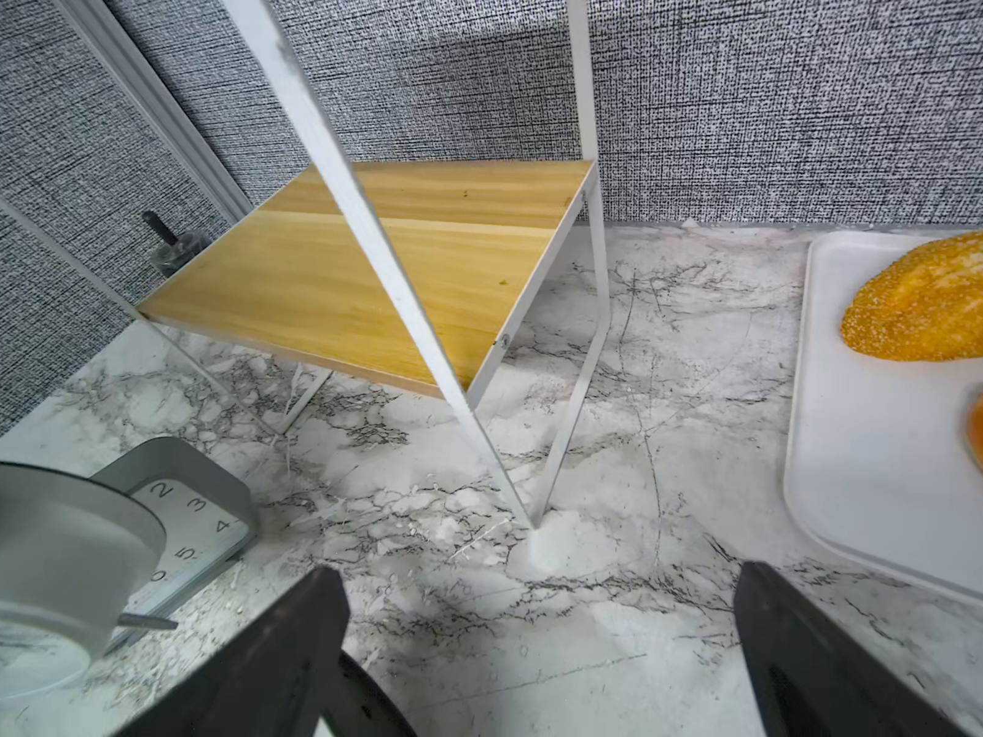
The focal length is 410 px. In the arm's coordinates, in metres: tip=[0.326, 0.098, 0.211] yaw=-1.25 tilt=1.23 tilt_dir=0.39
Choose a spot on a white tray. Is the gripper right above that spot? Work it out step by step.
White tray: pixel (890, 510)
Where the gripper would land: (608, 706)
Error right in the picture ≈ 0.194 m
Error up in the picture ≈ 0.090 m
Picture right, in the arm's axes = (cos(yaw), sin(yaw)) = (cos(-1.25), sin(-1.25)) = (0.315, -0.949)
Picture up, in the arm's axes = (-sin(yaw), cos(yaw)) = (0.949, 0.315)
Move = error right × picture right + error up × picture up = 0.194 × (0.315, -0.949) + 0.090 × (0.949, 0.315) = (0.147, -0.156) m
Goal = tip + move = (0.326, 0.098) + (0.147, -0.156) = (0.473, -0.058) m
Length of the move = √(0.147² + (-0.156)²) = 0.214 m
Lined up (within 0.02 m)? 0.214 ≥ 0.02, so no
